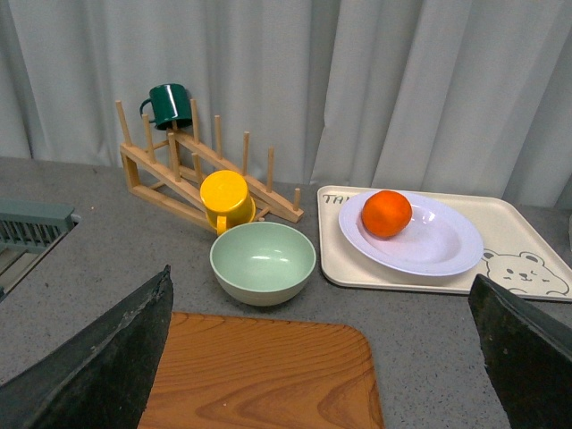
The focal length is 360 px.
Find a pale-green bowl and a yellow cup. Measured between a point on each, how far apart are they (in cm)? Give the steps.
Pale-green bowl: at (263, 261), depth ~ 52.1 cm
Yellow cup: at (225, 196), depth ~ 49.8 cm
Difference across the image ~ 10.7 cm
Depth difference = 52.1 - 49.8 = 2.3 cm
Total distance = sqrt(difference across the image**2 + depth difference**2) = sqrt(10.7**2 + 2.3**2) = 10.9 cm
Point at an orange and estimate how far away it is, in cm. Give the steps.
Position in the image: (386, 212)
Edges: (368, 231), (404, 195)
Apparent span = sqrt((404 - 368)**2 + (231 - 195)**2) = 51 px
True span ~ 7.9 cm
Distance = focal length * true span / apparent span = 360 * 7.9 / 51 = 55.8 cm
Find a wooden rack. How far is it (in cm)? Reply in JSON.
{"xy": [180, 178], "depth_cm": 59.4}
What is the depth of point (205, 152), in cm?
67.0
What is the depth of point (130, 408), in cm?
7.9
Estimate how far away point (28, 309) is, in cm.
43.5
